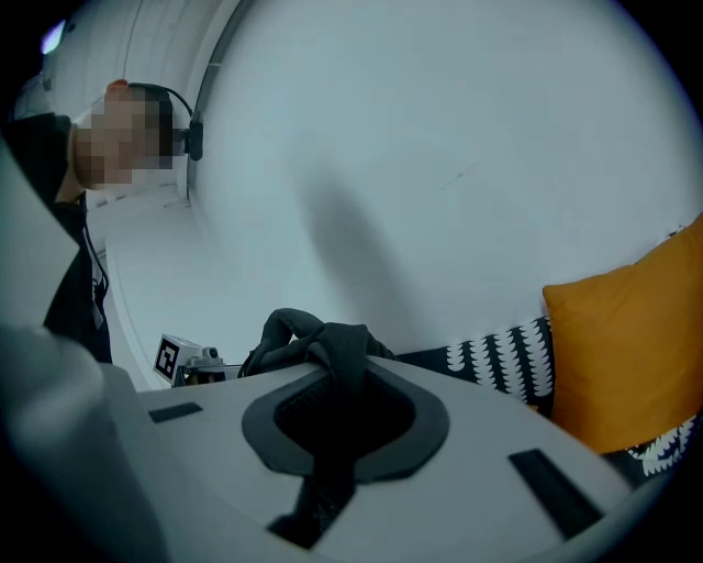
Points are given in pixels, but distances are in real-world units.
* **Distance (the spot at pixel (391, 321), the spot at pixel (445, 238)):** 301 millimetres
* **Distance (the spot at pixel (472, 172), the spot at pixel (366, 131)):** 262 millimetres
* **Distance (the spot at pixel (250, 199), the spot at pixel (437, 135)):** 785 millimetres
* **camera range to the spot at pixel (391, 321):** 515 millimetres
